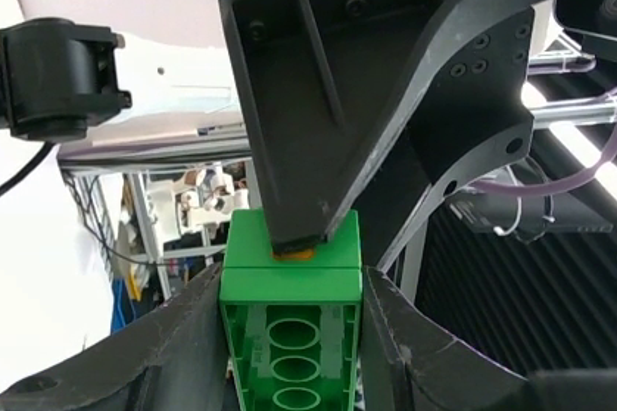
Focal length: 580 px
the long green brick at (289, 345) L-R distance from jaws: left: 0.3 centimeters
the long green brick at (289, 345) depth: 14.3 centimeters
